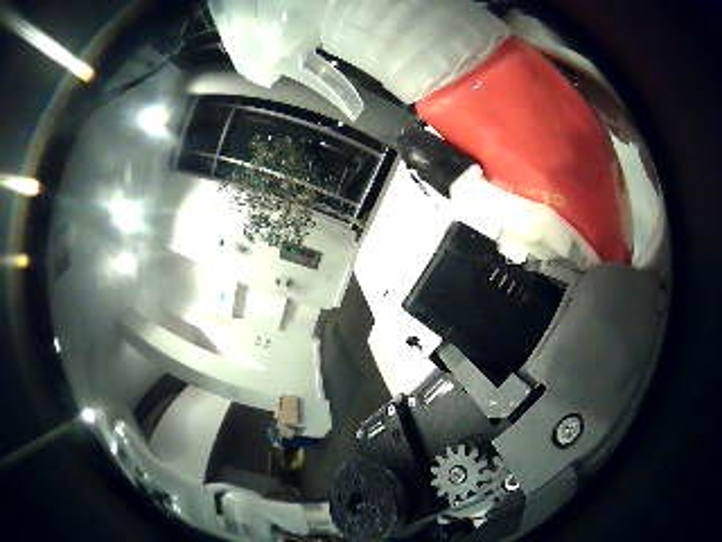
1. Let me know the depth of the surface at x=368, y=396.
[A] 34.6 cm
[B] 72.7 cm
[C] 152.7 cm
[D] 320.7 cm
[C]
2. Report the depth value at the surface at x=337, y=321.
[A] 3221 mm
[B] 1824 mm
[A]
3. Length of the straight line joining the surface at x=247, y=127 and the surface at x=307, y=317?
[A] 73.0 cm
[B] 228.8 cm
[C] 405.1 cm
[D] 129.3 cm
[C]
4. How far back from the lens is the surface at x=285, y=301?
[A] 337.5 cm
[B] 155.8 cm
[A]
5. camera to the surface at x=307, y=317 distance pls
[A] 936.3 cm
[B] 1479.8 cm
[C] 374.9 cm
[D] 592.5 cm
[C]
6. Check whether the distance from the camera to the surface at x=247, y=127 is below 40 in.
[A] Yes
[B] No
[B]
